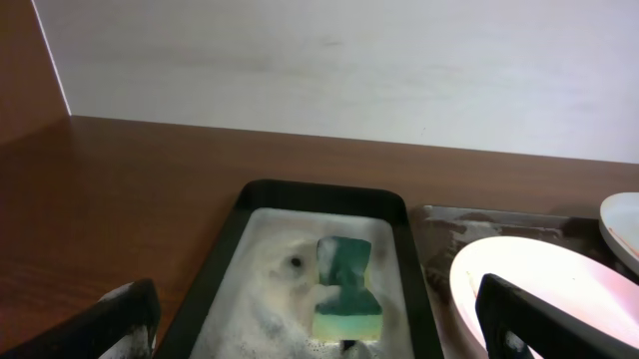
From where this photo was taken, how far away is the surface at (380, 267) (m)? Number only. 0.332
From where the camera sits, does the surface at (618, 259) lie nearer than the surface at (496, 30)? Yes.
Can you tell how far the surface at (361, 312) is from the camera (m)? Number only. 0.250
